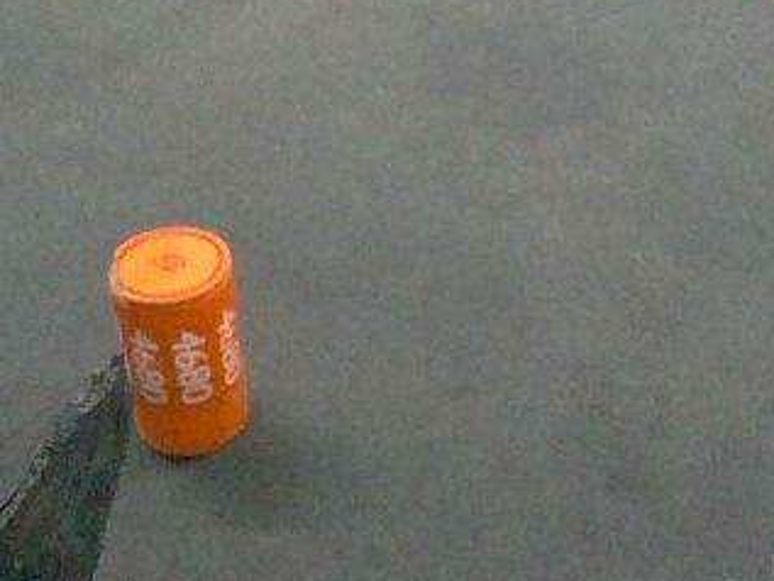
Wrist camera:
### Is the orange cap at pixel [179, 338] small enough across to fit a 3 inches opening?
yes

